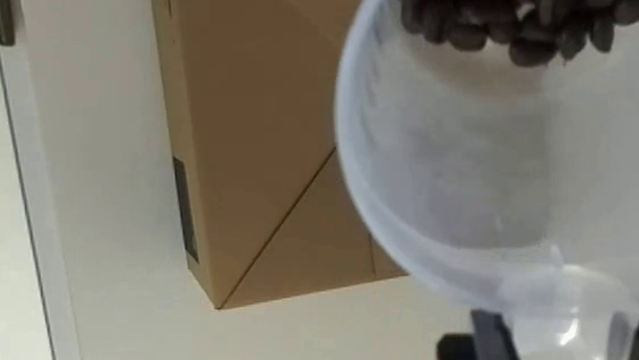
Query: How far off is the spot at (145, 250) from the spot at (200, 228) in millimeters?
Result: Roughly 147 mm in a straight line.
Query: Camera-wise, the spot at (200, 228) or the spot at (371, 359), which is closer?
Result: Pretty sure it's the spot at (200, 228).
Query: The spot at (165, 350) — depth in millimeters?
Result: The camera is 1019 mm from the spot at (165, 350).
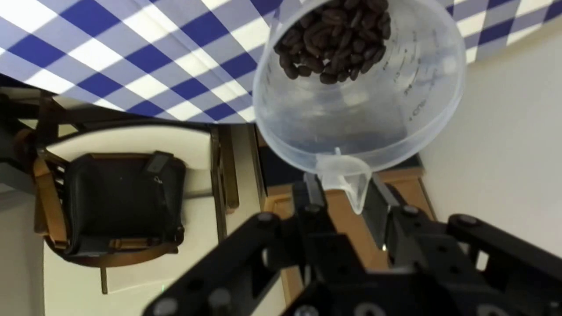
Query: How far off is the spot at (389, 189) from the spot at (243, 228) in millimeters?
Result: Roughly 74 mm in a straight line.
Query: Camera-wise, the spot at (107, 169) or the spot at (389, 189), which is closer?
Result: Pretty sure it's the spot at (389, 189).
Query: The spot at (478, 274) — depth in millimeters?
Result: The camera is 90 mm from the spot at (478, 274).
